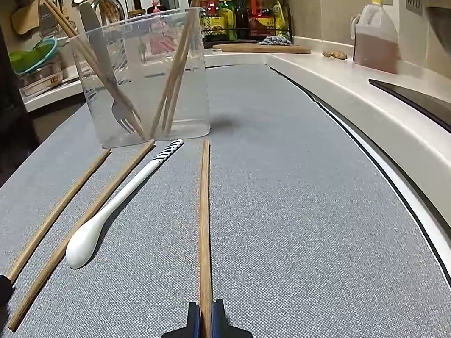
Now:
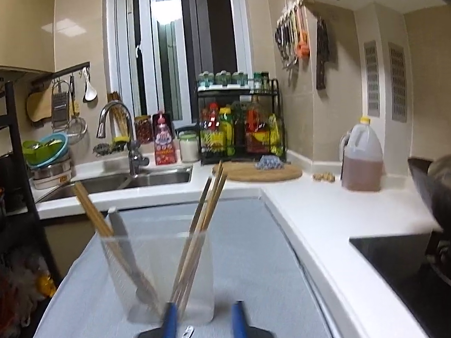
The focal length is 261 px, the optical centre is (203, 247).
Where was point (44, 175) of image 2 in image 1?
[33, 80]
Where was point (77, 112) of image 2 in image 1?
[66, 16]
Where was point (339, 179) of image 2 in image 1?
[351, 58]
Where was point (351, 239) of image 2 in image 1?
[371, 80]
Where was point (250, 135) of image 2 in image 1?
[253, 20]
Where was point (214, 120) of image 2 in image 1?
[213, 5]
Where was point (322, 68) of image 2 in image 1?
out of view
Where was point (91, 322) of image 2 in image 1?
[61, 159]
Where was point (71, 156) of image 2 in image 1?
[62, 58]
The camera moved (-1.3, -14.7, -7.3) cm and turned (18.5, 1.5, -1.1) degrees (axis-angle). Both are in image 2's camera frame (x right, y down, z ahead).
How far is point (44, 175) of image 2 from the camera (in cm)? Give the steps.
In image 1: (33, 80)
Lens distortion: too large to triangulate
Estimated depth ≈ 112.3 cm
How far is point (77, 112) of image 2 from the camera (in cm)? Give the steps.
In image 1: (66, 16)
Lens distortion: too large to triangulate
Estimated depth ≈ 116.1 cm
